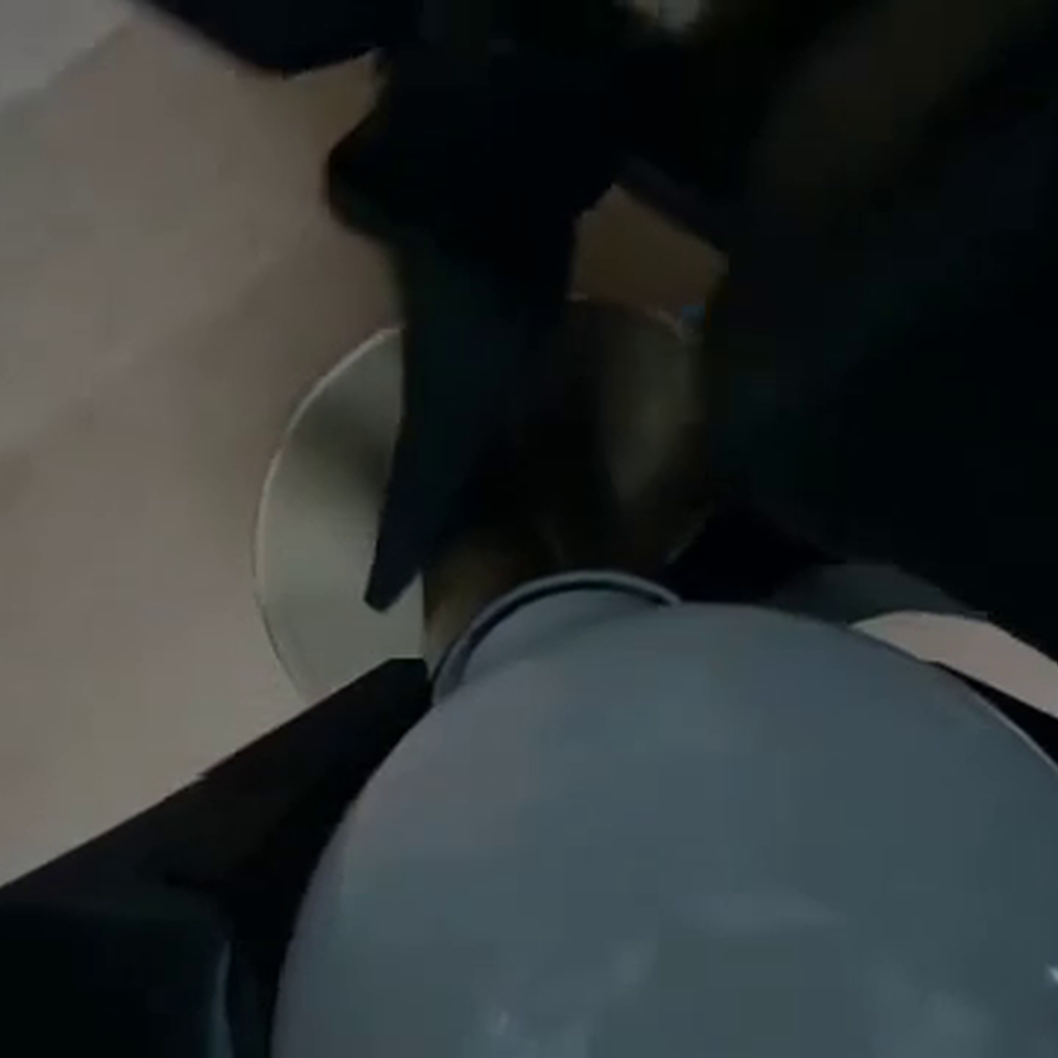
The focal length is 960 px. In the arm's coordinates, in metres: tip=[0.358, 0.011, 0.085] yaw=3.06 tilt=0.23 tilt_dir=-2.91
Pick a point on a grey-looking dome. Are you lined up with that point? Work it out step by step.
Grey-looking dome: at (712, 824)
Where the gripper would land: (527, 501)
Error right in the picture ≈ -0.011 m, ignoring height (the point only appears right of the landing spot because of the viewpoint)
Error up in the picture ≈ 0.015 m, ignoring height (the point only appears below the landing spot because of the viewpoint)
Picture right, in the arm's axes = (cos(yaw), sin(yaw)) = (cos(3.06), sin(3.06)) = (-0.997, 0.082)
Picture up, in the arm's axes = (-sin(yaw), cos(yaw)) = (-0.082, -0.997)
Move = error right × picture right + error up × picture up = -0.011 × (-0.997, 0.082) + 0.015 × (-0.082, -0.997) = (0.010, -0.016) m
Goal = tip + move = (0.358, 0.011) + (0.010, -0.016) = (0.368, -0.005) m
Length of the move = √(0.010² + (-0.016)²) = 0.019 m
Lined up (within 0.02 m)? 0.019 < 0.02, so yes
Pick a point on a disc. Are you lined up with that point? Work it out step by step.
Disc: at (345, 504)
Where the gripper would land: (527, 501)
Error right in the picture ≈ -0.035 m
Error up in the picture ≈ 0.002 m
Picture right, in the arm's axes = (cos(yaw), sin(yaw)) = (cos(3.06), sin(3.06)) = (-0.997, 0.082)
Picture up, in the arm's axes = (-sin(yaw), cos(yaw)) = (-0.082, -0.997)
Move = error right × picture right + error up × picture up = -0.035 × (-0.997, 0.082) + 0.002 × (-0.082, -0.997) = (0.035, -0.005) m
Goal = tip + move = (0.358, 0.011) + (0.035, -0.005) = (0.393, 0.006) m
Length of the move = √(0.035² + (-0.005)²) = 0.035 m
Lined up (within 0.02 m)? 0.035 ≥ 0.02, so no
